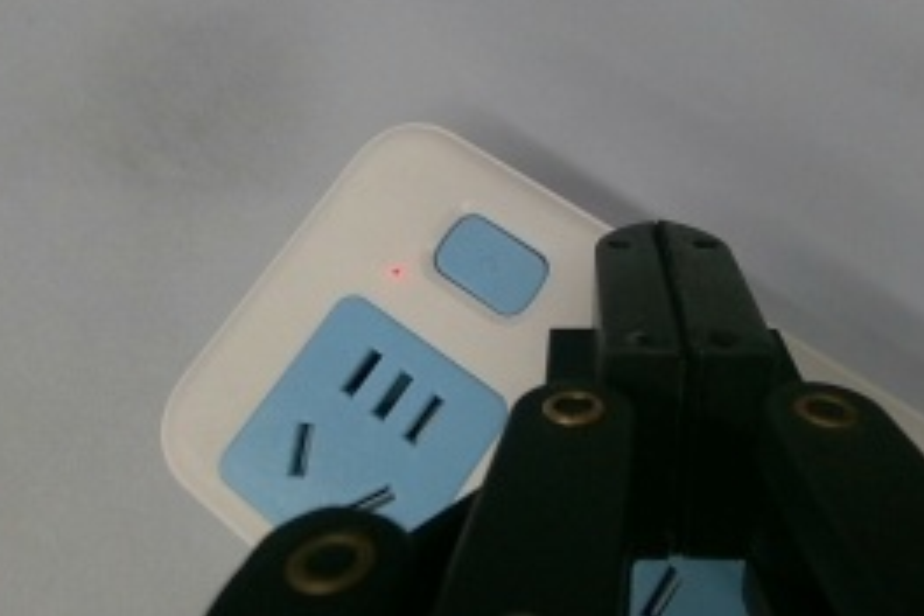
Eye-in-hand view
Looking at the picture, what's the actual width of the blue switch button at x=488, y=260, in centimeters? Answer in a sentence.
Width-wise, the blue switch button at x=488, y=260 comes in at 1.0 centimeters.
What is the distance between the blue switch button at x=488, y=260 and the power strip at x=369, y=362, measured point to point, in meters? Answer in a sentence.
The distance separating the blue switch button at x=488, y=260 and the power strip at x=369, y=362 is roughly 0.024 meters.
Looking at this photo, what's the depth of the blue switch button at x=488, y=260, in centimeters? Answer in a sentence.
The blue switch button at x=488, y=260 is at a depth of 12.0 centimeters.
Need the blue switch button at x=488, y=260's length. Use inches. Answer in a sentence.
The maximum extent of the blue switch button at x=488, y=260 is roughly 0.7 inches.
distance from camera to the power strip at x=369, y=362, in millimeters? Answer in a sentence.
The distance between the lens and the power strip at x=369, y=362 is 117 millimeters.
